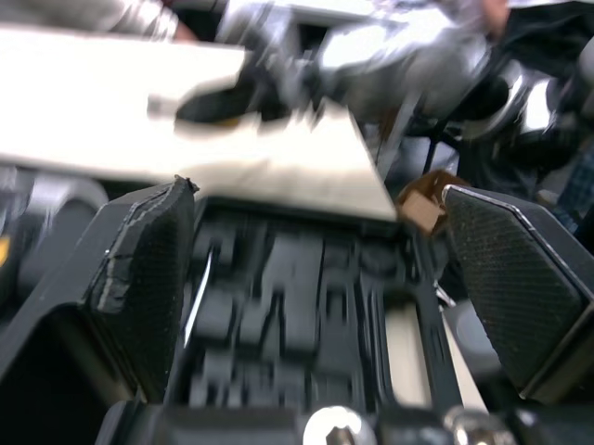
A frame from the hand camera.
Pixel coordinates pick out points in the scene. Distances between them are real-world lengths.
**Question:** What is the direct line distance between the spot at pixel (460, 235) and the spot at pixel (284, 188)?
**Answer:** approximately 0.316m

**Question:** What is the direct line distance between the spot at pixel (451, 395) and the spot at pixel (180, 110)?
**Answer:** approximately 0.292m

**Question:** What is the direct line distance between the spot at pixel (459, 389) and the spot at pixel (458, 86)?
**Answer:** approximately 0.229m

**Question:** How far does the camera sit from the spot at pixel (458, 86)?
**Answer:** approximately 0.295m

**Question:** How far does the camera sit from the spot at pixel (180, 110)?
**Answer:** approximately 0.312m

**Question:** Would you say the spot at pixel (460, 235) or the spot at pixel (459, 389) is farther from the camera?
**Answer:** the spot at pixel (459, 389)

**Question:** I need to know: is the spot at pixel (510, 82) over 0.64m from the camera?
**Answer:** no

**Question:** Tell me the distance from the viewpoint to the spot at pixel (451, 395).
**Answer:** approximately 0.206m

